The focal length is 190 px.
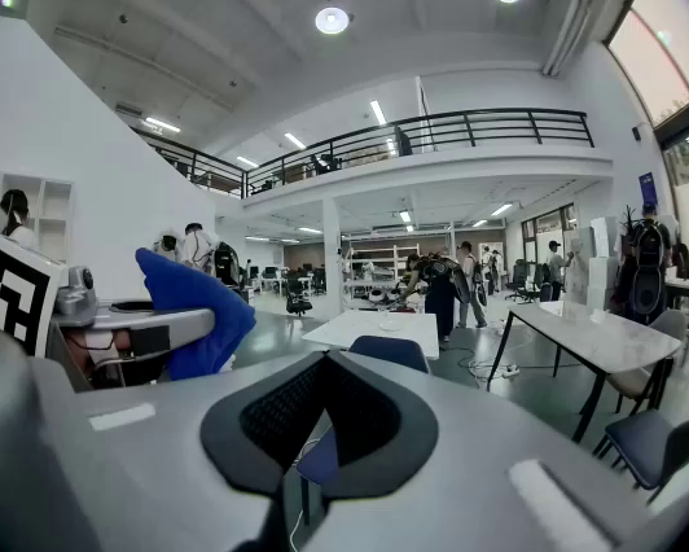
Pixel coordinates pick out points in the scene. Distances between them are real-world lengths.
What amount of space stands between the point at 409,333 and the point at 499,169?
3.10 meters

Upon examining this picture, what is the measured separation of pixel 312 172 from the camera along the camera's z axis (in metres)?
3.94

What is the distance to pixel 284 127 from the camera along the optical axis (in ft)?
17.14

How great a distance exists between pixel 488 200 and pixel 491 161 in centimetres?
194.6

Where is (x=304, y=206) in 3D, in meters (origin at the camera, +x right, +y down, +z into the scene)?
(-0.861, -1.523, 4.060)

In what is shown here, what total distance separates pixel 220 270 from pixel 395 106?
6105 millimetres

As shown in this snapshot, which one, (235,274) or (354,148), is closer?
(235,274)

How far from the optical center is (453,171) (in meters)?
2.64

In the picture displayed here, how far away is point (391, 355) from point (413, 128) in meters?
3.77

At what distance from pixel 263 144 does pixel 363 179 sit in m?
5.26

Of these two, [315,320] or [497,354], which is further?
[315,320]

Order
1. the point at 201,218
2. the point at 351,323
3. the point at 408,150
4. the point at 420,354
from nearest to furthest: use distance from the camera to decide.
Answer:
1. the point at 420,354
2. the point at 351,323
3. the point at 201,218
4. the point at 408,150

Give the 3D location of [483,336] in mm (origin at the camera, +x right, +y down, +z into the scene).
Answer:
(2088, 926, 2586)

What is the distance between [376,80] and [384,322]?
4684 millimetres

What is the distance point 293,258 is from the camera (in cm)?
789.6

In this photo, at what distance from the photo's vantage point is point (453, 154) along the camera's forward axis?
2.54 metres

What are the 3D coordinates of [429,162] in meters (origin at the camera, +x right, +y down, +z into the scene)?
(1.378, -1.775, 2.701)

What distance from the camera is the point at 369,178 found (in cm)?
316.0

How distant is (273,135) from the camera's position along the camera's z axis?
5.52 meters

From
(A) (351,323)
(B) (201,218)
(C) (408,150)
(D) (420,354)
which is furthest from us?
(C) (408,150)

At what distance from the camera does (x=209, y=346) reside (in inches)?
5.78

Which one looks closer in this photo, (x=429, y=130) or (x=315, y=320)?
(x=429, y=130)

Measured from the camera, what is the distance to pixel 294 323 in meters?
4.01
